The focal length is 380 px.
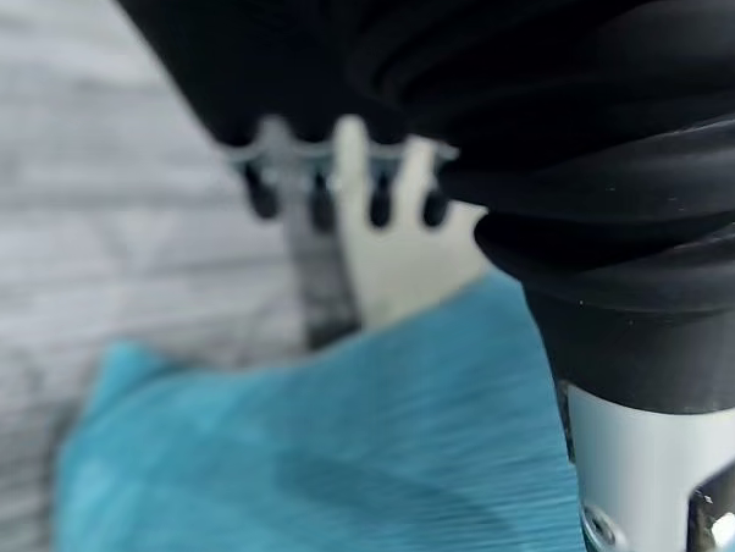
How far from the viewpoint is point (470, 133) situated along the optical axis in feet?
0.20

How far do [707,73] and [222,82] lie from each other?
7.8 cm

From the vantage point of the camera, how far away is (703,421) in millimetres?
74

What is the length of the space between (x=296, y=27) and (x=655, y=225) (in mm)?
65

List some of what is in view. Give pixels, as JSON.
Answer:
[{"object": "cushion fabric", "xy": [336, 453]}]

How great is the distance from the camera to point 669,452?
0.08 meters

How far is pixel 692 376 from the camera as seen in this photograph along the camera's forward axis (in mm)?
70

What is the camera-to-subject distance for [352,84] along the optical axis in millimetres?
69

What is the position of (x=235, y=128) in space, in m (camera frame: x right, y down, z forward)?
(-0.031, -0.034, 0.091)

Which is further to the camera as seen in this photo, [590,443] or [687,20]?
[590,443]

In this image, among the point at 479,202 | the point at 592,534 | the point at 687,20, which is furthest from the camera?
the point at 592,534

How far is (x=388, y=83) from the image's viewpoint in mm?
64

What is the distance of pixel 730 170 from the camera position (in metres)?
0.05

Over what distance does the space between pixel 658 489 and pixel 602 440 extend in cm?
1.5

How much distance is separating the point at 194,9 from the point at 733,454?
0.13 metres

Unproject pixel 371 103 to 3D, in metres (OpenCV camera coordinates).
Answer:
(0.001, -0.038, 0.087)

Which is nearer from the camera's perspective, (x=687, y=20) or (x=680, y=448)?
(x=687, y=20)

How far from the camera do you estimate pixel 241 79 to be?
0.08 m
